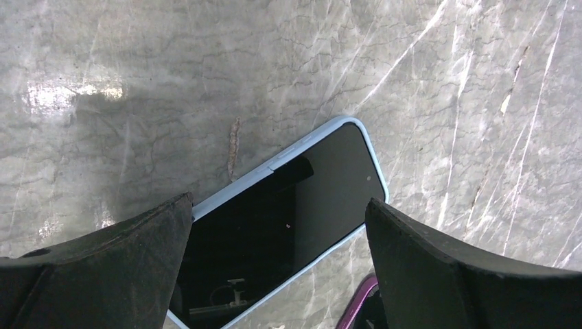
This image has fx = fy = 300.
1. What's the spacing between the jaw tips and the phone seen at x=329, y=186?
[1] 3.0 cm
[2] 4.4 cm
[2]
